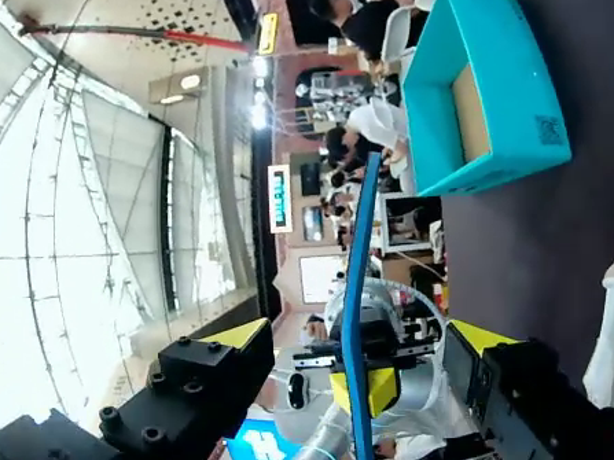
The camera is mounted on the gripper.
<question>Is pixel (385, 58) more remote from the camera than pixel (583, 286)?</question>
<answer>yes</answer>
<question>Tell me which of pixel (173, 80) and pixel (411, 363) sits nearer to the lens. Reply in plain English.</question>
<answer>The nearer one is pixel (411, 363).</answer>
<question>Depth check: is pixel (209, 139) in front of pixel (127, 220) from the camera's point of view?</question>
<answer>no</answer>
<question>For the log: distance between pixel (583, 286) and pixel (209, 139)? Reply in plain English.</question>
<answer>It's about 7.00 m.</answer>
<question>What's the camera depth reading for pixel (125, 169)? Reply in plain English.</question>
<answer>Depth: 4.87 m.</answer>
